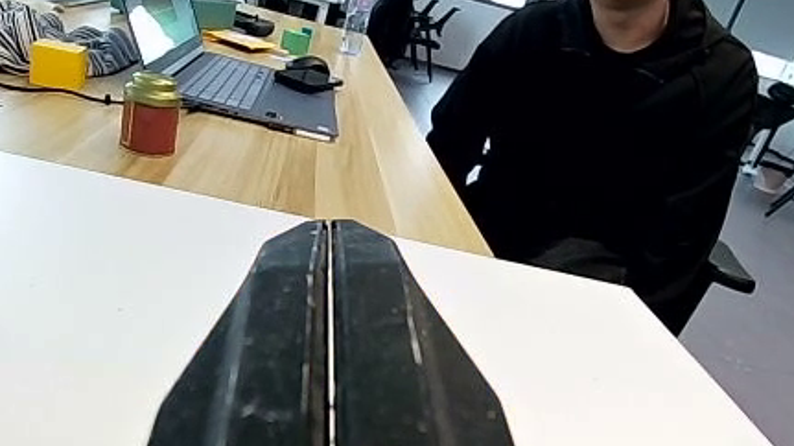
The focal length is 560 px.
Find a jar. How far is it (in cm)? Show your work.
Pixel: (151, 94)
Edges: (147, 153), (154, 74)
Apparent size = √((154 − 147)² + (153 − 74)²) = 79 px
Actual size ≈ 7.5 cm
Depth = focal length × actual size ÷ apparent size = 560 × 7.5 ÷ 79 = 53.2 cm
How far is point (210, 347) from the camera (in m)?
0.07
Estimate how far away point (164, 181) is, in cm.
50.8
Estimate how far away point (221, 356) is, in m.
0.07
